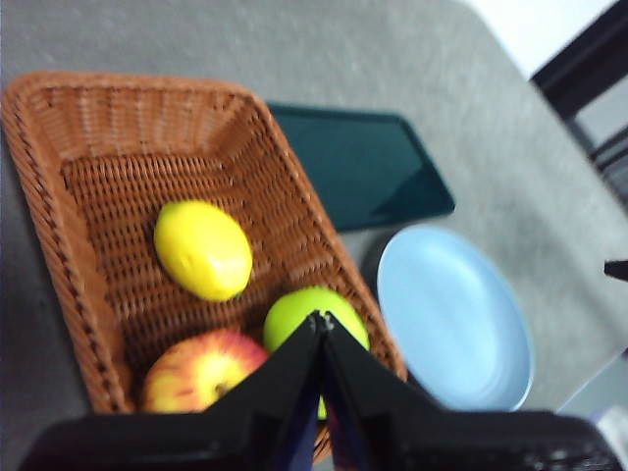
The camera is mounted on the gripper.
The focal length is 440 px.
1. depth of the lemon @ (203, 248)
About 28.9 centimetres.
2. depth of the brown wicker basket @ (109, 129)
About 34.1 centimetres.
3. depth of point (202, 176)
About 38.8 centimetres.
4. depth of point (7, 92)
About 27.6 centimetres.
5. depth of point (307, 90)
About 53.9 centimetres.
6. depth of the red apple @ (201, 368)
About 23.7 centimetres.
